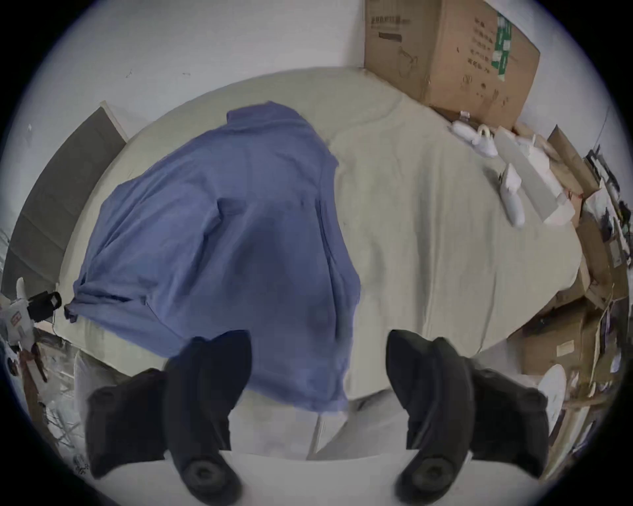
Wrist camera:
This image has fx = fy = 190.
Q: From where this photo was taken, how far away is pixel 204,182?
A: approx. 25.9 cm
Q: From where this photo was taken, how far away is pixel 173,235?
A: approx. 22.4 cm
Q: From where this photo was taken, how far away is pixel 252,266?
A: approx. 19.8 cm
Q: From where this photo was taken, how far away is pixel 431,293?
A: approx. 17.6 cm
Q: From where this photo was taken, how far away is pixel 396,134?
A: approx. 29.6 cm
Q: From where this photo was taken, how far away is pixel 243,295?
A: approx. 18.5 cm
